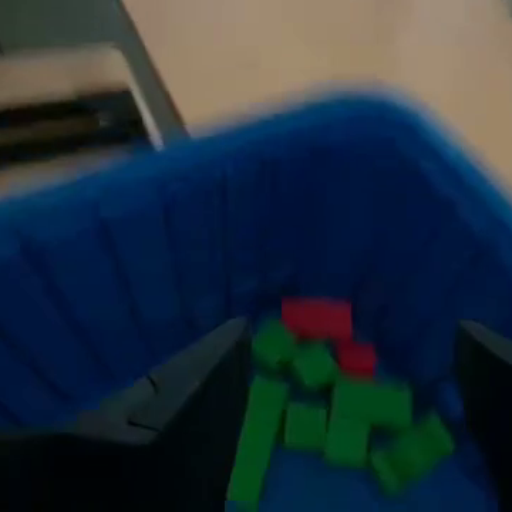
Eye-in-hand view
On a slide of this picture viewed from its reverse side, which way from the long green brick near (268,396) is the greenish rectangular block near (376,403), left or right?
A. left
B. right
A
Of the two upright gridlines in a rule-of-thirds overlay, which one, right or left, is more distant from the greenish rectangular block near (376,403)?
A. left
B. right
A
